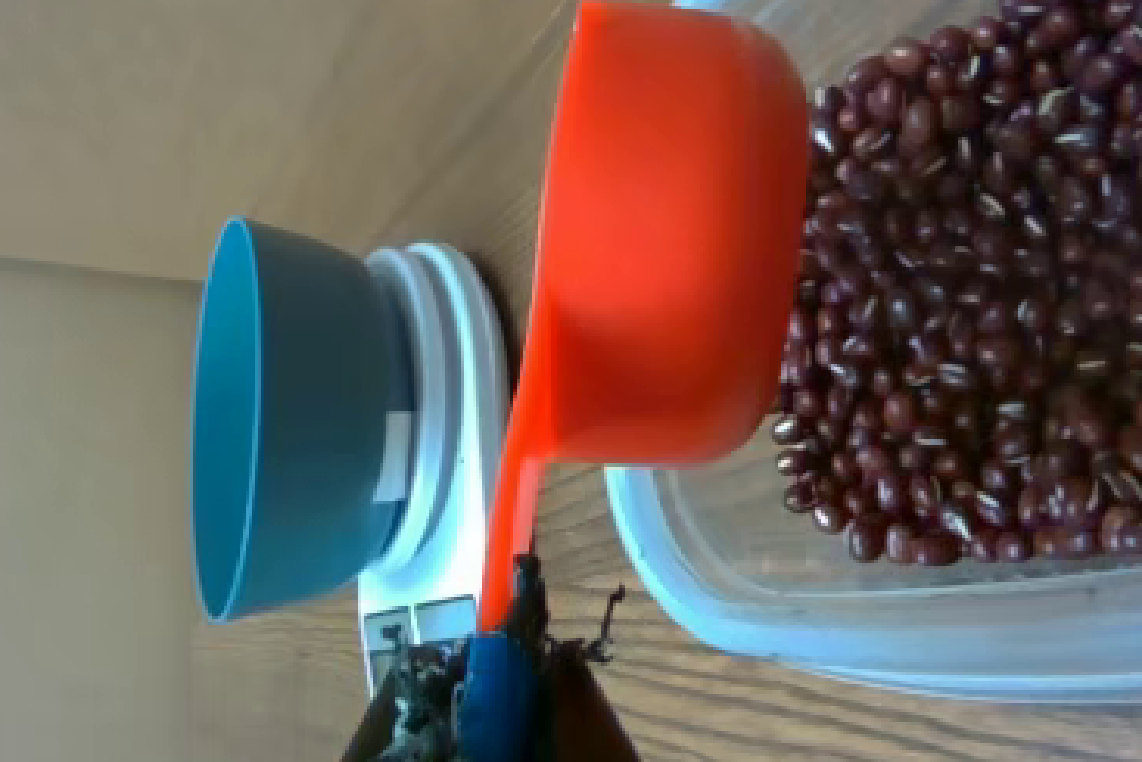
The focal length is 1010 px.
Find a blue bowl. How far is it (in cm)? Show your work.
Pixel: (300, 359)
Edge pixels: (301, 237), (301, 598)
Span in the image = 598 − 237 = 361 px
Physical span ≈ 13.8 cm
Distance = focal length × physical span ÷ span in the image = 1010 × 13.8 ÷ 361 = 38.6 cm
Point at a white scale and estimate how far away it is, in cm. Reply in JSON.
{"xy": [424, 576], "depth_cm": 41.8}
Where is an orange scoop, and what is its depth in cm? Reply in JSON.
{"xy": [679, 122], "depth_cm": 11.3}
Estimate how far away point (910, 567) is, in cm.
17.5
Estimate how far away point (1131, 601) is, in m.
0.10
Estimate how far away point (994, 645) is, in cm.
11.7
